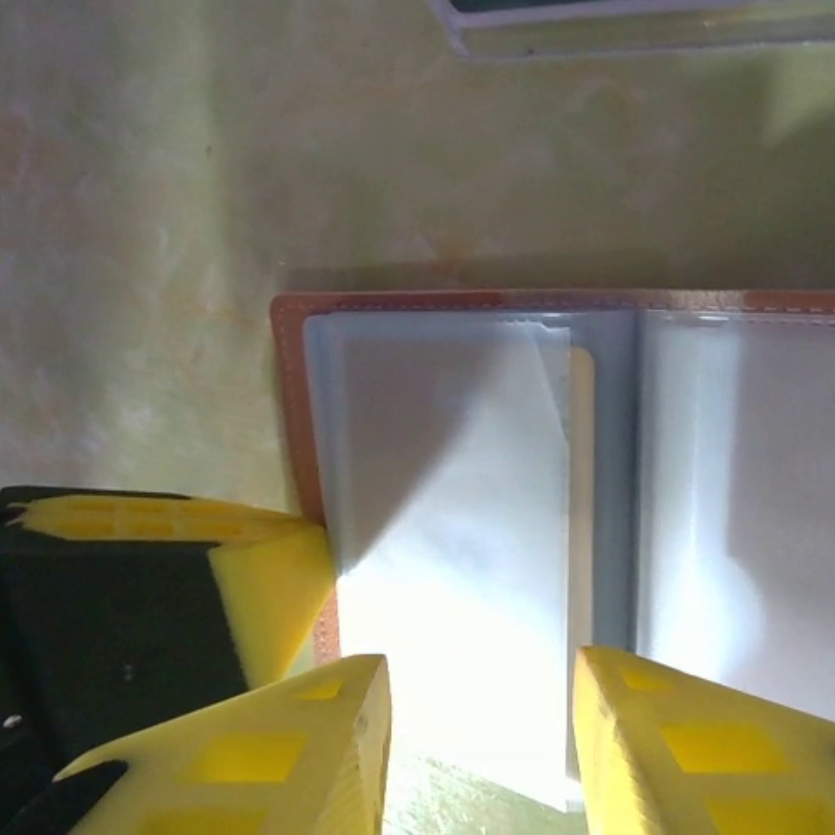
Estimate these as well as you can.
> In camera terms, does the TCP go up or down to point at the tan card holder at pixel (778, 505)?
Go up.
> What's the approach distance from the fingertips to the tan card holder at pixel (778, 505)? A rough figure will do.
0.02 m forward.
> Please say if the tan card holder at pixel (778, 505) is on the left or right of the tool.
The tan card holder at pixel (778, 505)? right.
